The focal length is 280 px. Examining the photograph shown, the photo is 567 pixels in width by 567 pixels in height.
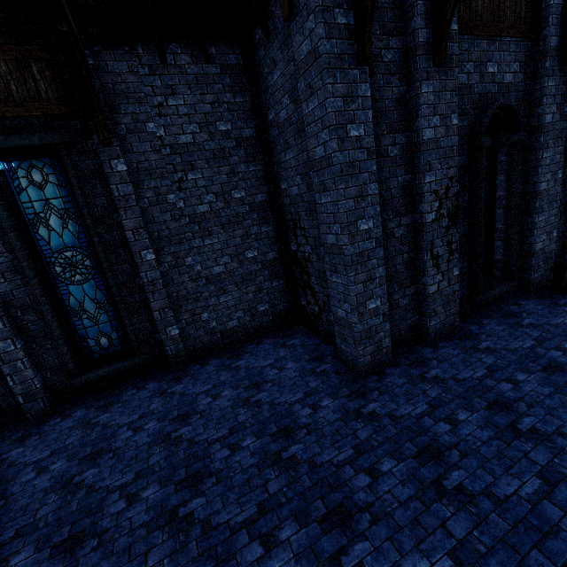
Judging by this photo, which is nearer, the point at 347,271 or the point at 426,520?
the point at 426,520

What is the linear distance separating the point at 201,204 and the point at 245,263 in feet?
6.05

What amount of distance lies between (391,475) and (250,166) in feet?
22.4

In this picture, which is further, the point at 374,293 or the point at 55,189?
the point at 55,189

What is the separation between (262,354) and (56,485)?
14.0ft

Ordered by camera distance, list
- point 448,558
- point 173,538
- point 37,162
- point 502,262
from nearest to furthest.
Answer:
1. point 448,558
2. point 173,538
3. point 37,162
4. point 502,262

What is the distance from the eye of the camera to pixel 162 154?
6.32m

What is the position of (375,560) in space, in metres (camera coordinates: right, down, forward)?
(0.92, 2.79, 2.86)

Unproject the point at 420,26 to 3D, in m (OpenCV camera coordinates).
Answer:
(2.23, -4.20, 4.62)

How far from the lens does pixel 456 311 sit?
642 cm

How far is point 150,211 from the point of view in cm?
642

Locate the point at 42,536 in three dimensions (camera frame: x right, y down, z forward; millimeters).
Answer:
(-3150, 3313, 3713)

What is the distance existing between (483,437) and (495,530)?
4.04 ft

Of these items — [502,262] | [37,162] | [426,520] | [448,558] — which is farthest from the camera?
[502,262]

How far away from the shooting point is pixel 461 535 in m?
2.92

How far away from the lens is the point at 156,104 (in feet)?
20.0

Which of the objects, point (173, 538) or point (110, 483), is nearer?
point (173, 538)

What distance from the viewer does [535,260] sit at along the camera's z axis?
738 cm

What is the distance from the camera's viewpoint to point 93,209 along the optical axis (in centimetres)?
615

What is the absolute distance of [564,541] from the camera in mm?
2730

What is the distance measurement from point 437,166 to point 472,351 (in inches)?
147

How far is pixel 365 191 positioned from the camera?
4789mm

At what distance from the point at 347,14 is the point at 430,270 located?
177 inches
